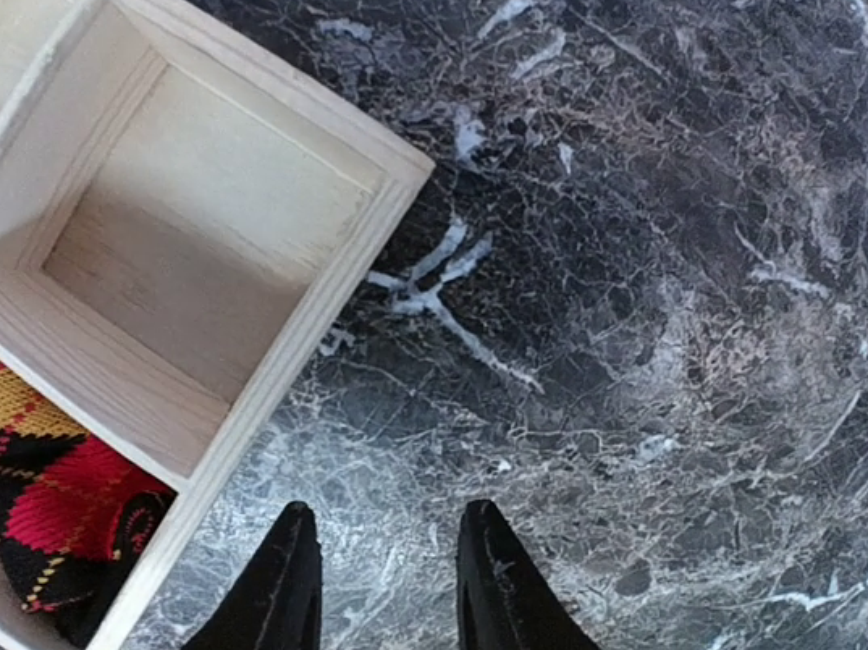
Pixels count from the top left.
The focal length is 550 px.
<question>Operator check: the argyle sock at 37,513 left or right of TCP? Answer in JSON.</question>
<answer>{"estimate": "left"}</answer>
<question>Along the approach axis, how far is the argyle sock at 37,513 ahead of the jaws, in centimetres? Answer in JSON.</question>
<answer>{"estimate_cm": 0.7}</answer>
